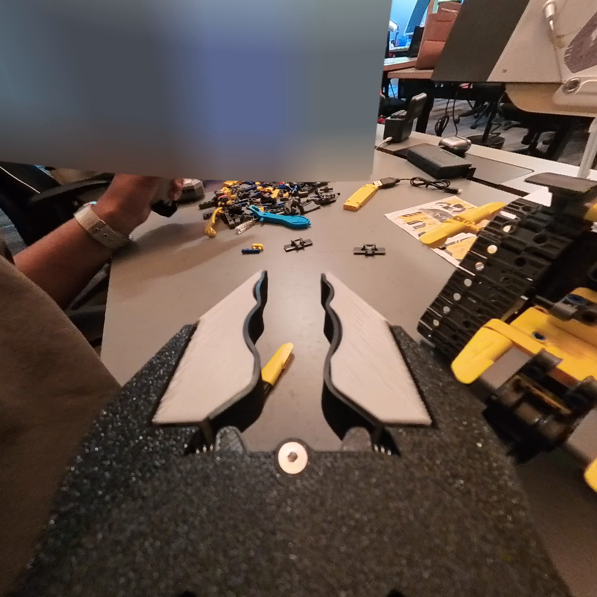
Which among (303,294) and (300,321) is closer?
(300,321)

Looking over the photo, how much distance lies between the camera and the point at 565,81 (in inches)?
9.17

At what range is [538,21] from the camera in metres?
0.25

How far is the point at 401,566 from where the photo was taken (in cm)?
3.9

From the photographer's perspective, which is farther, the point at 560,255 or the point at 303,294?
the point at 303,294

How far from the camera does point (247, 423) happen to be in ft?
0.24

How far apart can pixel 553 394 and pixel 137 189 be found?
1.418 feet

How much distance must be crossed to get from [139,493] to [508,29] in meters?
0.47

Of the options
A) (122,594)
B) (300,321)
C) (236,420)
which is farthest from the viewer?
(300,321)

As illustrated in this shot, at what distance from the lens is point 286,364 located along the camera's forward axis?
207 millimetres

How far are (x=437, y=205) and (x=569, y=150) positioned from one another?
3350 mm

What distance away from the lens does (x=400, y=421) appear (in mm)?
63

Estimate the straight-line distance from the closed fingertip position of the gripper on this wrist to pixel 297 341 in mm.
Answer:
90

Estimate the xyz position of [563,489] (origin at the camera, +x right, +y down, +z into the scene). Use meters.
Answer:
(0.147, 0.105, 0.139)

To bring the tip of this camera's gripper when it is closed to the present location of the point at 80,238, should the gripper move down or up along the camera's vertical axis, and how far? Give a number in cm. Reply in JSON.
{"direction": "up", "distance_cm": 6.7}

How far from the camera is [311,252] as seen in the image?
323 mm

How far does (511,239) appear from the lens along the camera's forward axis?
14.3 centimetres

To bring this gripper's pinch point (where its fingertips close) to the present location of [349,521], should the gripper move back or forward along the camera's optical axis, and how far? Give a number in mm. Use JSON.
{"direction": "back", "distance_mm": 109}

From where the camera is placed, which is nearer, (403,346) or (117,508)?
(117,508)

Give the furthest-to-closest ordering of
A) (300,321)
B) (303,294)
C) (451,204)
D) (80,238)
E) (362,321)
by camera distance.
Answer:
(451,204) > (80,238) > (303,294) > (300,321) > (362,321)

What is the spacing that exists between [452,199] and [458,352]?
31.7cm

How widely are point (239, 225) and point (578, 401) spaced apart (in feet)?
1.22

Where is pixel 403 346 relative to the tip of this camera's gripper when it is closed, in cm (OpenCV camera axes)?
(3.6, 3.1, -6.8)

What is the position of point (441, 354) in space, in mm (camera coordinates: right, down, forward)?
(117, 45, 204)

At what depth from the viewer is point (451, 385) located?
7.3 centimetres

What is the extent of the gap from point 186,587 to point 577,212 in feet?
0.64

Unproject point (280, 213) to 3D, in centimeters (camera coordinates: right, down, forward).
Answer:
(-2.9, -13.4, 39.4)
